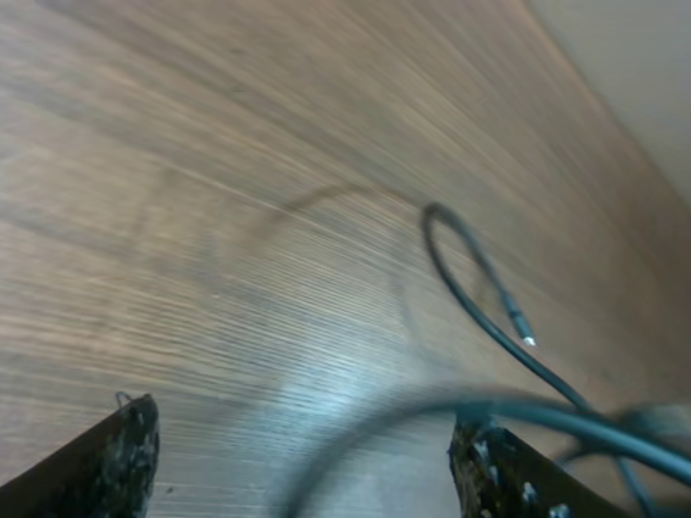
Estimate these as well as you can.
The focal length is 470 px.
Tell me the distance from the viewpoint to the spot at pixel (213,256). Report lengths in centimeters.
23.9
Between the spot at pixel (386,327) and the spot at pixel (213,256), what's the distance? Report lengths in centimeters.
13.4
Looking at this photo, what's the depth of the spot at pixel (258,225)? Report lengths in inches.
10.1
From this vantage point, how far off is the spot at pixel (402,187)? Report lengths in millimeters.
329
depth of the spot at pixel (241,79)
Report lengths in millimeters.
249
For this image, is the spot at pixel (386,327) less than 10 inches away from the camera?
No
